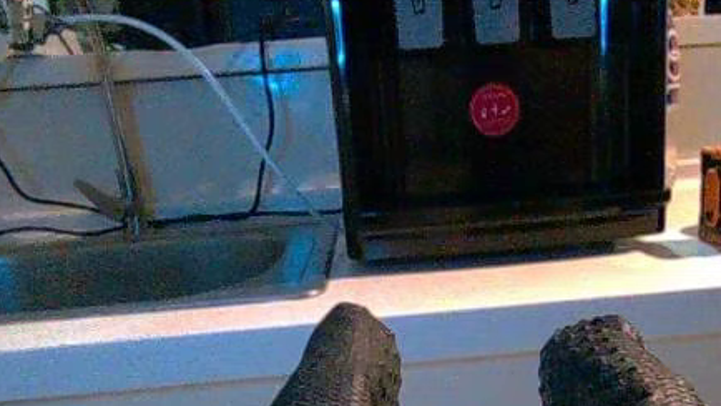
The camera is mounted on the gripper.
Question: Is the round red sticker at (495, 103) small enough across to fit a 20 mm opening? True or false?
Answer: False

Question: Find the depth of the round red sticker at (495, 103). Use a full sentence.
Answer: The round red sticker at (495, 103) lies at roughly 57.3 cm from the camera.

